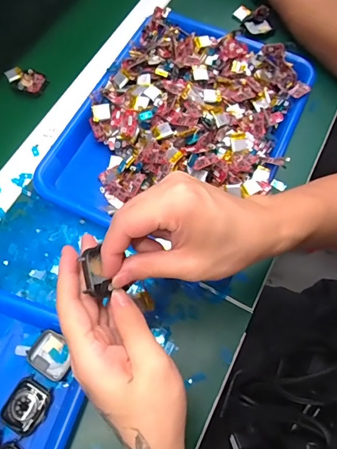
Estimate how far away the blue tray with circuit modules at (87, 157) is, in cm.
46.2
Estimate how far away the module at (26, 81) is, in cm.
52.5
